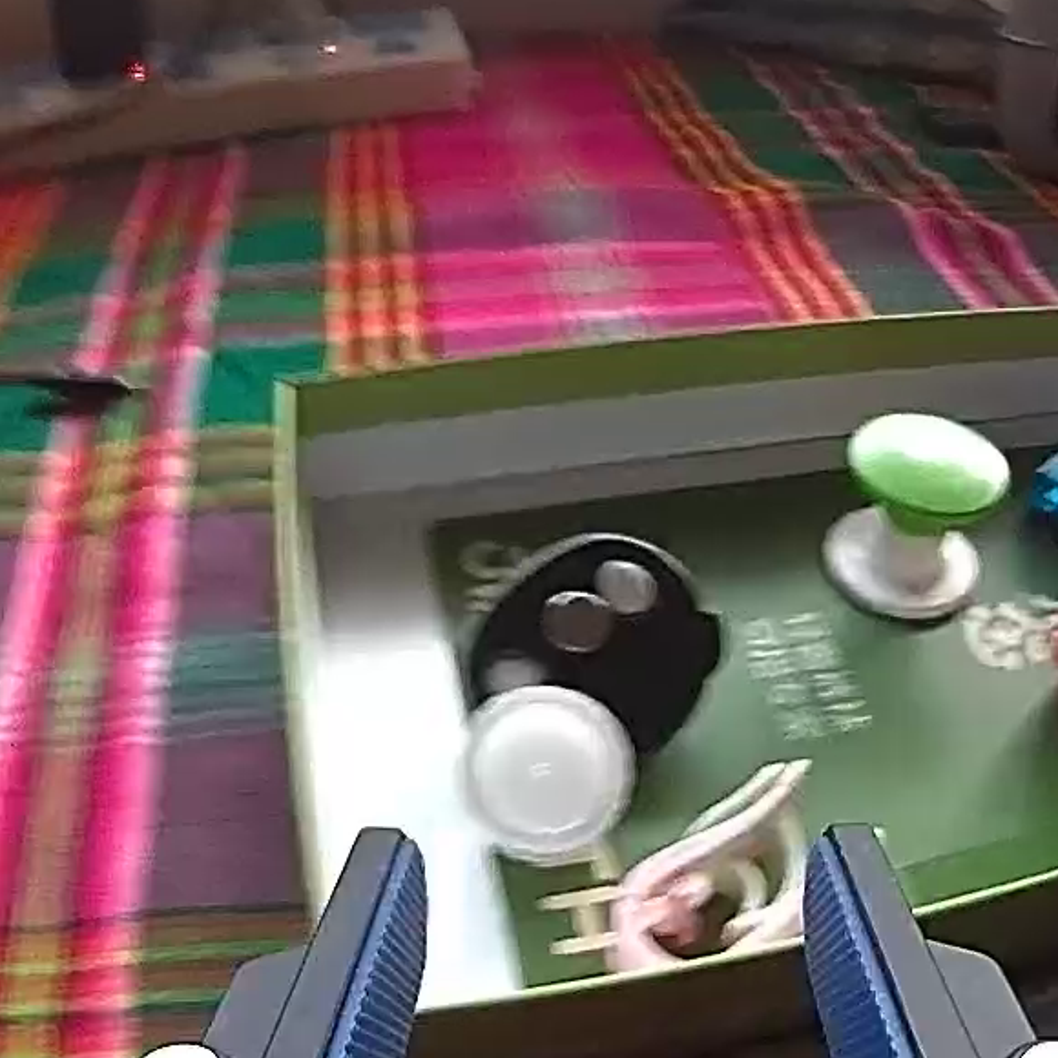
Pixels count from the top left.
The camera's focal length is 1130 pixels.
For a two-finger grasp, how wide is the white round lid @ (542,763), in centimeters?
2.7 cm.
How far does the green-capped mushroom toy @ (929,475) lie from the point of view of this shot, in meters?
0.221 m.
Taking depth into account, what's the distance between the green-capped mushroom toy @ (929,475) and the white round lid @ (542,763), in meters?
0.101 m.
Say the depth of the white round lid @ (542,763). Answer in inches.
7.0 in.
